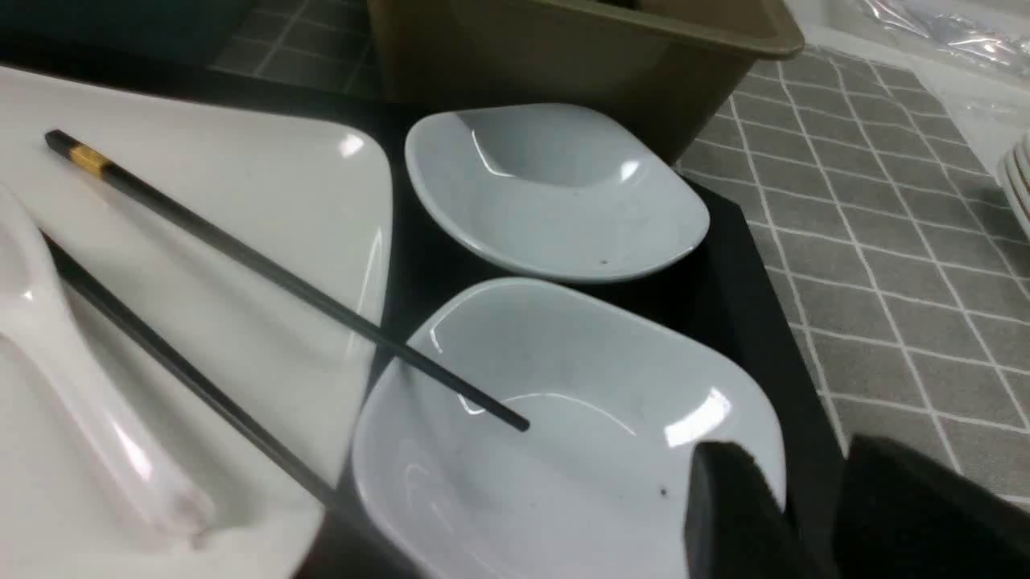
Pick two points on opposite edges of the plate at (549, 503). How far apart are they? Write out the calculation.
Physical size ≈ 14.1 cm
Opposite edges: (357, 428), (778, 428)
Apparent size = 778 - 357 = 421 px
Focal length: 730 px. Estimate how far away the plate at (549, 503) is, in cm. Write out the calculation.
Distance from the camera = focal length × physical size / apparent size = 730 × 14.1 / 421 = 24.4 cm
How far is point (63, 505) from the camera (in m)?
0.196
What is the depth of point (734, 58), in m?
0.337
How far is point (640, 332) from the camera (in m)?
0.278
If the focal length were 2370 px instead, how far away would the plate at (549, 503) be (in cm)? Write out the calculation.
Distance from the camera = focal length × physical size / apparent size = 2370 × 14.1 / 421 = 79.4 cm
